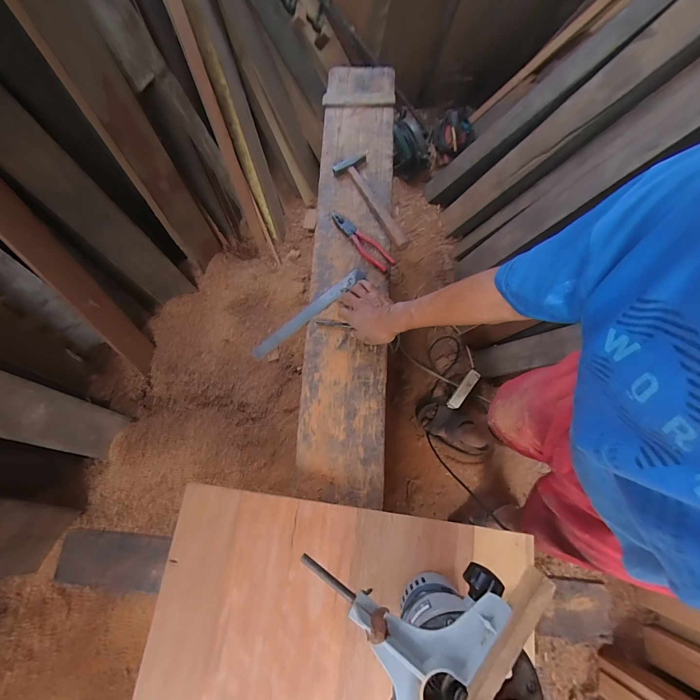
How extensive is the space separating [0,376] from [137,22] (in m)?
0.748

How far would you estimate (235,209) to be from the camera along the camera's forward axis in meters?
1.201

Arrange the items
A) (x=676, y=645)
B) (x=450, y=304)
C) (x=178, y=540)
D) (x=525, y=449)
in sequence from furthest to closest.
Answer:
(x=676, y=645) → (x=525, y=449) → (x=178, y=540) → (x=450, y=304)

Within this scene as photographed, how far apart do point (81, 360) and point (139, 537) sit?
1.468 ft

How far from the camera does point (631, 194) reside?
0.260 metres

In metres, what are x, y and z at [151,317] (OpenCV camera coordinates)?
(-0.593, -0.098, 1.014)

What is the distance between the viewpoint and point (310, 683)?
54.3 cm

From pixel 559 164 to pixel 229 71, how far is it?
1.012 metres

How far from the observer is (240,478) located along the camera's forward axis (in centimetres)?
85.9

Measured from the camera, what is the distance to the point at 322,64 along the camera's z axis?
1.150 meters

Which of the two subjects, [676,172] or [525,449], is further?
[525,449]

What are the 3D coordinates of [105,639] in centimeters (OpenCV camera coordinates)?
(-48.3, 57.3, 67.3)

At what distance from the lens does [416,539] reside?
0.605 m

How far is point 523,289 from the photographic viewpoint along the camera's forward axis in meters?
0.405

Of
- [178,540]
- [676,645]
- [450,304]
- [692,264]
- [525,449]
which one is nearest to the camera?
[692,264]

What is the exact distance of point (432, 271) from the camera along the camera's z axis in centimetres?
147.9

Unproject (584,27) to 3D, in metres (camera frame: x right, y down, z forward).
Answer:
(0.979, -1.345, 1.421)

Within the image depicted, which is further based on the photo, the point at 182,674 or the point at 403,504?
the point at 403,504

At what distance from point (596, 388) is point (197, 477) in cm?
86.4

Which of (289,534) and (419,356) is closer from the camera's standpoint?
(289,534)

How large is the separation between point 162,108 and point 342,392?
0.811 m

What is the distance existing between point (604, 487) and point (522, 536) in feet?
0.682

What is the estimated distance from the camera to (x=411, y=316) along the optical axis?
1.983ft
